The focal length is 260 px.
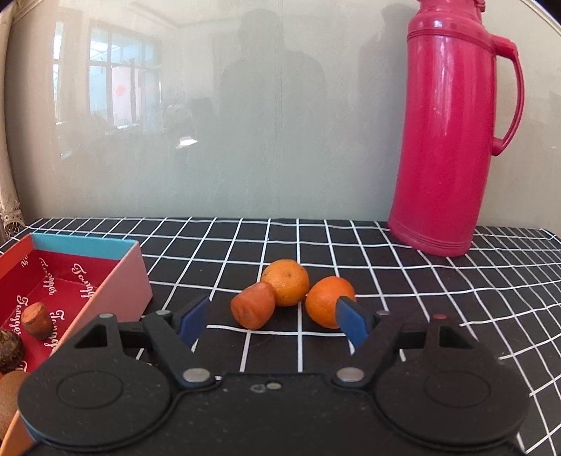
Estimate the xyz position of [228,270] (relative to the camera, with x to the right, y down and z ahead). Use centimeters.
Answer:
(-4.7, 3.2, 25.8)

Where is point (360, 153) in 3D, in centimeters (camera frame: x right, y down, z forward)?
(12.5, -12.5, 35.4)

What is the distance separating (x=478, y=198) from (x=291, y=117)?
276mm

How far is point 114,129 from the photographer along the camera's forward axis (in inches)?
13.73

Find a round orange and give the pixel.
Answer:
(288,281)

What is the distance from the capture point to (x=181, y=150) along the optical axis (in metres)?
0.36

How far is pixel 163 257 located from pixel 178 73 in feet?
0.88

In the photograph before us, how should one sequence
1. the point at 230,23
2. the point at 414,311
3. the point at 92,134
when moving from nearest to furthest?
the point at 414,311 → the point at 230,23 → the point at 92,134

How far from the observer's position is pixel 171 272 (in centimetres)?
25.3

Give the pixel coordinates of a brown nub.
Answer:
(37,321)

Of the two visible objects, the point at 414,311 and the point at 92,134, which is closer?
the point at 414,311

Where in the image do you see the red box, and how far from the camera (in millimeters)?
(123,281), 165 millimeters

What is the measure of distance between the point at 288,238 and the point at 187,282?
0.14m

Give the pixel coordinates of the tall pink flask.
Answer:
(456, 133)

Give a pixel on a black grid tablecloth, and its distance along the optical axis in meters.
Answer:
[403, 281], 0.241 meters

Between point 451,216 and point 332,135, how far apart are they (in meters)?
0.20

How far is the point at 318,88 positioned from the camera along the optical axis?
0.32m

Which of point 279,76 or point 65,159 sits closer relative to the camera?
point 279,76

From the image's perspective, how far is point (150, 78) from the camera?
1.024 ft

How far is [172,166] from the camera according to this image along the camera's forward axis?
37.7cm

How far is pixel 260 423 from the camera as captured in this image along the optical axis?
0.138ft

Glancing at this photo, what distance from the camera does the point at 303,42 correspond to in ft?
0.94
